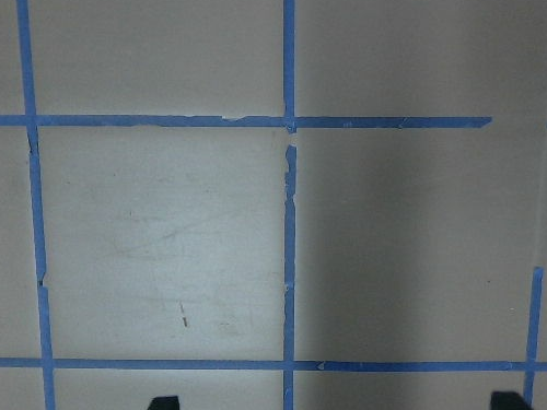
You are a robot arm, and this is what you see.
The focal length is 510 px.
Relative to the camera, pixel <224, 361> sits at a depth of 50.4 cm.
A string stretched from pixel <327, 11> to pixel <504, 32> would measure 16.1 cm.
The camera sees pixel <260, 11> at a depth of 46.1 cm.
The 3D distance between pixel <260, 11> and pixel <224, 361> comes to 33.5 cm.
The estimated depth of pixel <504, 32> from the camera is 45.4 cm.
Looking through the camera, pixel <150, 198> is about 48.7 cm away.
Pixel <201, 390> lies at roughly 50.9 cm from the camera.
